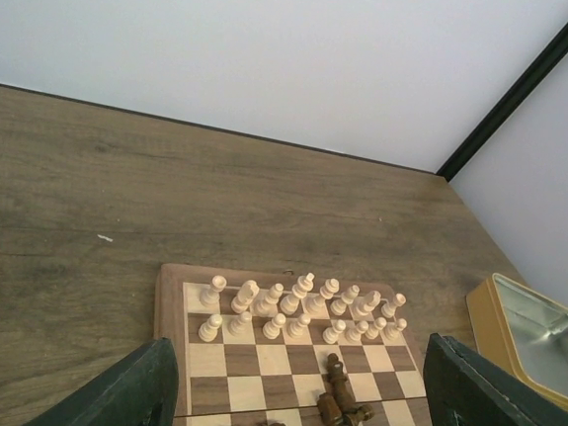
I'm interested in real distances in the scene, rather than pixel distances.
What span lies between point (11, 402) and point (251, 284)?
0.629 ft

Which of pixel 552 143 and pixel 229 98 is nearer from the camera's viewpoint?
pixel 229 98

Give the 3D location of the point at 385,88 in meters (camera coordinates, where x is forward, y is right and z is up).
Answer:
(0.718, 0.190, 0.232)

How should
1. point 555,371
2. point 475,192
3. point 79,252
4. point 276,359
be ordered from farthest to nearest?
point 475,192 > point 555,371 > point 79,252 > point 276,359

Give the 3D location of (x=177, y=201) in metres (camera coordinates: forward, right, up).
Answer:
(0.480, -0.131, 0.014)

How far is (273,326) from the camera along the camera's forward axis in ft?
1.185

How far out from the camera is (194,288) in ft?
1.213

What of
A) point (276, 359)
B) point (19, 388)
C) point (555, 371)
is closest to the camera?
point (19, 388)

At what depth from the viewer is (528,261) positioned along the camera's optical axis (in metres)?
0.763

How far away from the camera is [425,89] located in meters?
0.746

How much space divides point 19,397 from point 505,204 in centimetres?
87.6

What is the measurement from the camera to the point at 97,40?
516mm

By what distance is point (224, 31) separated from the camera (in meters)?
0.555

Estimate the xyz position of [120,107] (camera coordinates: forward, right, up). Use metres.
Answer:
(0.593, -0.247, 0.159)

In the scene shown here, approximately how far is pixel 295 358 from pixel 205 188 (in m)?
0.259

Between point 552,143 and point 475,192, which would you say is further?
point 475,192

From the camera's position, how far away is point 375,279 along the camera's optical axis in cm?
53.4

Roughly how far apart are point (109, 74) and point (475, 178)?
2.559 feet

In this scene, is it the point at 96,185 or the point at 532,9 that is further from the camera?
the point at 532,9

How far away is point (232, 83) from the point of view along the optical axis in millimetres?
620

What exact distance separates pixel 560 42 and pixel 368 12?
429 millimetres

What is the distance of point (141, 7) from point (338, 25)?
284 mm

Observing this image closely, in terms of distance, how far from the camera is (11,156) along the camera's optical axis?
0.422 metres
